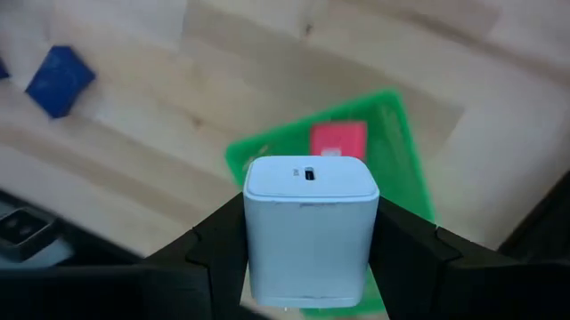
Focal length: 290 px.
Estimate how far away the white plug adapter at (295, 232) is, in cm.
8.4
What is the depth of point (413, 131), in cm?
21.5
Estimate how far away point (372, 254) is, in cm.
9.1
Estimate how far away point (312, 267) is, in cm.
8.7
